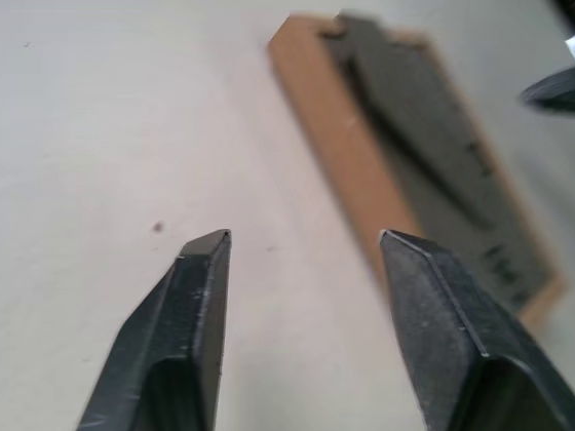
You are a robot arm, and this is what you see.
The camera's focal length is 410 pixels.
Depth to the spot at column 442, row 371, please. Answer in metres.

It's 0.070 m away.

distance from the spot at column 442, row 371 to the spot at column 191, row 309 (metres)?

Roughly 0.044 m in a straight line.

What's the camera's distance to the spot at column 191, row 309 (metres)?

Close to 0.068 m.

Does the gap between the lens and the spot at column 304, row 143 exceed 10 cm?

Yes

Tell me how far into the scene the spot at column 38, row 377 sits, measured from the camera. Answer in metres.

That's 0.112 m.

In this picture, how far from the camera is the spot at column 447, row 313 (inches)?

Around 2.7 in.

